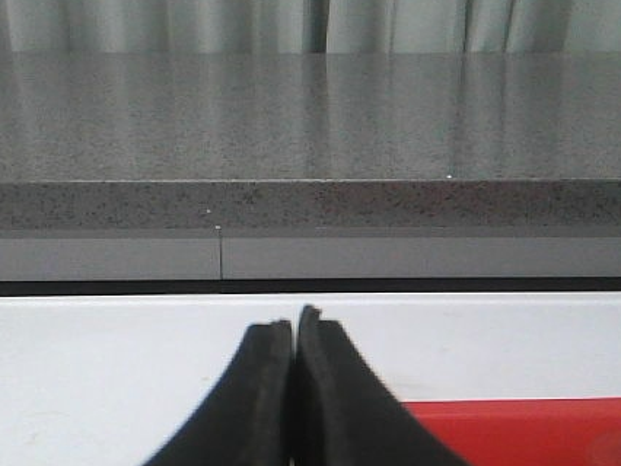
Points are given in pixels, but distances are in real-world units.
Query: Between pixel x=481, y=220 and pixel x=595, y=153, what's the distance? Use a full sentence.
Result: Measured in 3D, the distance from pixel x=481, y=220 to pixel x=595, y=153 is 12.9 cm.
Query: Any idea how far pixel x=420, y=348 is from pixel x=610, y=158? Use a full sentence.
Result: Pixel x=610, y=158 lies at a distance from pixel x=420, y=348 of about 23.5 cm.
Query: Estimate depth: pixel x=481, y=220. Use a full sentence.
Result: The distance between the camera and pixel x=481, y=220 comes out to 55.6 cm.
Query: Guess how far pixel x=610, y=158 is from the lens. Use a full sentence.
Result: From the lens, pixel x=610, y=158 is about 59.0 cm away.
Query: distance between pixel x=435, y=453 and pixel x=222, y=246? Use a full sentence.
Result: The Euclidean distance from pixel x=435, y=453 to pixel x=222, y=246 measures 49.5 cm.
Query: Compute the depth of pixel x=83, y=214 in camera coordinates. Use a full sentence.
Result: Measured from the camera, pixel x=83, y=214 is 54.6 cm away.
